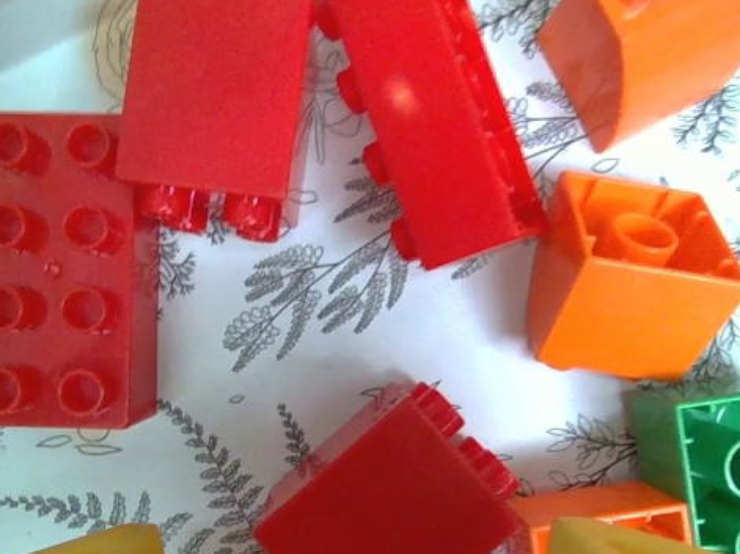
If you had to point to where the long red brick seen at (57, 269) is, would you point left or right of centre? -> Left
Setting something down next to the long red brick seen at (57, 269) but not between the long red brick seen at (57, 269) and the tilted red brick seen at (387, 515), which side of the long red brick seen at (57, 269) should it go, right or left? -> Left
